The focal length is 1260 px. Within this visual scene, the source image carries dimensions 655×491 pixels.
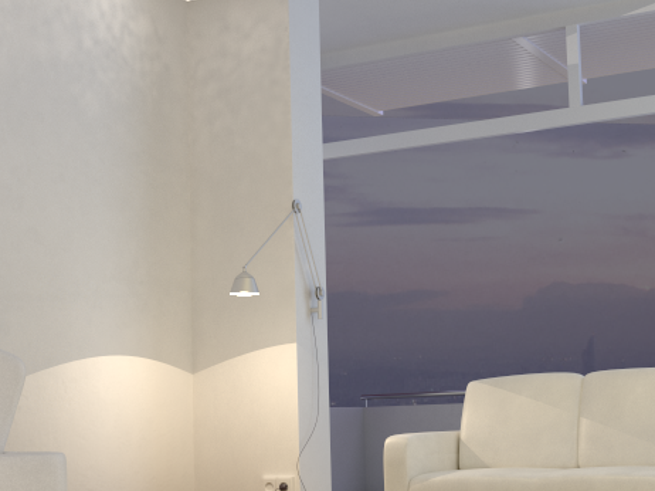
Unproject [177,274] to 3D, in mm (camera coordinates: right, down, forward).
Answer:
(-861, 170, 7319)

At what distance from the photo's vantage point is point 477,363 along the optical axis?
13.8 m

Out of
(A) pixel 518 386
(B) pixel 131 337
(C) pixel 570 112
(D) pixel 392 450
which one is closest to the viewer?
(D) pixel 392 450

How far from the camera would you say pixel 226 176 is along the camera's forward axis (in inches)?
291

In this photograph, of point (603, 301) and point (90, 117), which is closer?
point (90, 117)

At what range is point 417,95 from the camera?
439 inches

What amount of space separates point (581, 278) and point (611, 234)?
0.64 metres

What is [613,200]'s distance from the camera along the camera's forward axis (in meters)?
14.3

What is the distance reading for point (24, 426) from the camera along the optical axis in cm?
613

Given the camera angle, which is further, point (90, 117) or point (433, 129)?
point (433, 129)

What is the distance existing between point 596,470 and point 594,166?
9.15 metres

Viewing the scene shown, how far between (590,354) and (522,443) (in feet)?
26.3

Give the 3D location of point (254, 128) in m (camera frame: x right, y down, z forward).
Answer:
(-0.42, -0.67, 7.32)

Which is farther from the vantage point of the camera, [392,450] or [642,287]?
[642,287]

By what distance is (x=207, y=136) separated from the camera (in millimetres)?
7483

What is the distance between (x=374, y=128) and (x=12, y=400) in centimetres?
1117

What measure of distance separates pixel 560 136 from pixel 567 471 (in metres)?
9.10

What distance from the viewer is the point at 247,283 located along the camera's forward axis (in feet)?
21.2

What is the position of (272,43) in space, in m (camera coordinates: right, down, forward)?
(-0.31, -1.16, 7.32)

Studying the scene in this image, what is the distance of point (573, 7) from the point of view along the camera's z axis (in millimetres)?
9121

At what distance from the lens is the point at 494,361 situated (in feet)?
45.3

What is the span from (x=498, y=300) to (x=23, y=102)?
27.6ft

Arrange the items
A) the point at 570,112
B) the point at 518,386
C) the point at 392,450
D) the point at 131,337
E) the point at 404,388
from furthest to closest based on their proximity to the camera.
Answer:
the point at 404,388 > the point at 570,112 > the point at 131,337 > the point at 518,386 > the point at 392,450
